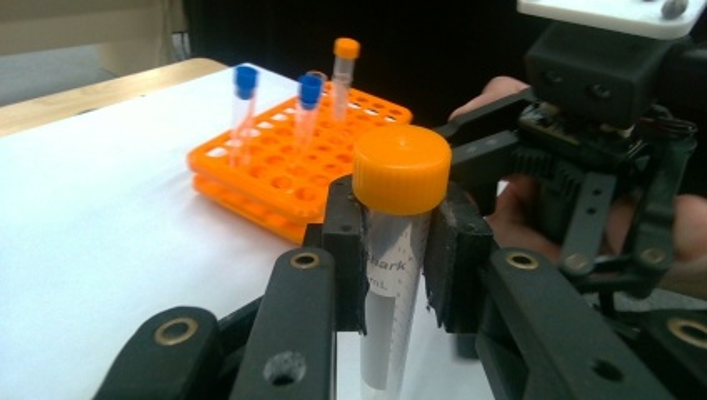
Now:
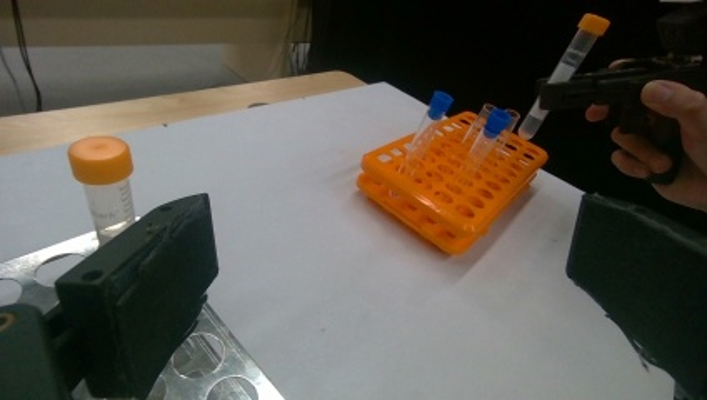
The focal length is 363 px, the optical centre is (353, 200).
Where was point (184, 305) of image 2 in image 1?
on the gripper
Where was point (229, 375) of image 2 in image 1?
out of view
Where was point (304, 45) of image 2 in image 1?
[184, 35]
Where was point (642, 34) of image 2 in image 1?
out of view
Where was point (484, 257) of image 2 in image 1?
hidden
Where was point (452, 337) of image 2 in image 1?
hidden
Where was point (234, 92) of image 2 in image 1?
[57, 101]
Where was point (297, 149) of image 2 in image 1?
[128, 157]
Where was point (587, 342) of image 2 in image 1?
hidden
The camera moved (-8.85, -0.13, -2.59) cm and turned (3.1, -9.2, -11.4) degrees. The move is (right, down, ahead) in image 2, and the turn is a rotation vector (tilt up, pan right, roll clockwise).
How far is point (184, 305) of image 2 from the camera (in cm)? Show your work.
Same point in image 1: it moves with the camera, so can't triangulate
Depth by eye ~ 7.7 cm
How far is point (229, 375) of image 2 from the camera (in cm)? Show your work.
Same point in image 1: out of view, so can't triangulate
Depth by eye ~ 13.9 cm
